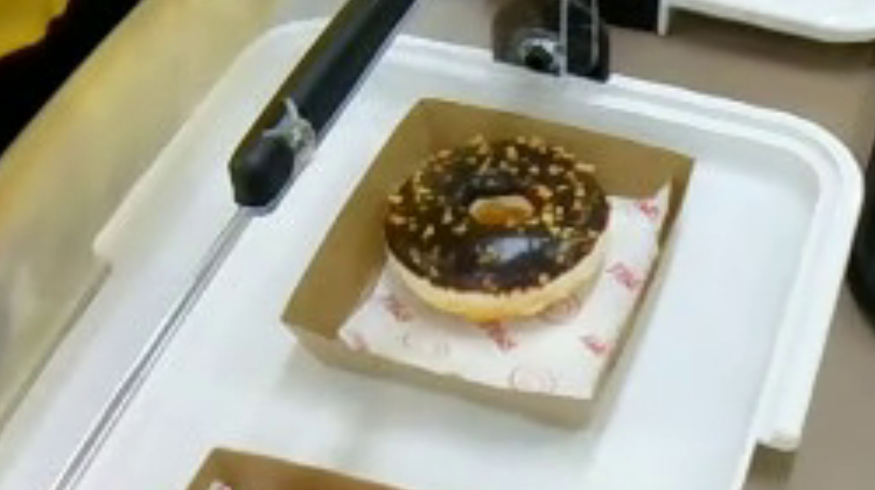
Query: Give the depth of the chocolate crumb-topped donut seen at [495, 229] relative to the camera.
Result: about 51.8 centimetres
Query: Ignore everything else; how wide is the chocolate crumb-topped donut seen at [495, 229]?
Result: about 8.9 centimetres
